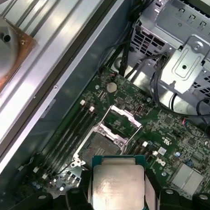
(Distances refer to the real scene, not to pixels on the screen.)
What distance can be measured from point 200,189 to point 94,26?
13.07 inches

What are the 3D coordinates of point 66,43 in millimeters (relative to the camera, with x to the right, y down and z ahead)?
(-81, -128, 378)

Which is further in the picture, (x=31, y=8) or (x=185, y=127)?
(x=31, y=8)

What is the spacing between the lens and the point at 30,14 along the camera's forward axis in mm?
387

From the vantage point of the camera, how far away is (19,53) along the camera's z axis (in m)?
0.369

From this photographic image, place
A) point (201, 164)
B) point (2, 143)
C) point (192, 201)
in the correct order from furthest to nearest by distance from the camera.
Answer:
point (201, 164) → point (2, 143) → point (192, 201)

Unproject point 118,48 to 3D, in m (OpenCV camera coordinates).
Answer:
(0.028, -0.115, 0.368)

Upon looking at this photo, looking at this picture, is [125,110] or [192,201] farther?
[125,110]

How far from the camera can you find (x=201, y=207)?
0.327ft

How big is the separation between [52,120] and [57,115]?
0.042 feet

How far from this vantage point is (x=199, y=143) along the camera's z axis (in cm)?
33.5

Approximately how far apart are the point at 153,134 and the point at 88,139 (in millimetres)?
123

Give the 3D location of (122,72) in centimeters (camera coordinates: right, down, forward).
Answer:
(3.6, -6.4, 36.1)

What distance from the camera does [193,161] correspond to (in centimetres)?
33.4

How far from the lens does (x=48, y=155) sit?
0.339 m

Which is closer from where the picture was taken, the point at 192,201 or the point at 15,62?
the point at 192,201

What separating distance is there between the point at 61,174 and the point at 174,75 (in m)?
0.262

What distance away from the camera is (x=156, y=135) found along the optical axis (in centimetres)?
33.9

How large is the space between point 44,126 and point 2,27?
0.225 meters

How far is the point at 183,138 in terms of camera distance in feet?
1.099

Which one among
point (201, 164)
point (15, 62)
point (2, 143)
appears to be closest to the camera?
point (2, 143)

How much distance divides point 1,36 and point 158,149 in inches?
14.31

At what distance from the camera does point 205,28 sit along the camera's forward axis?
0.882 feet
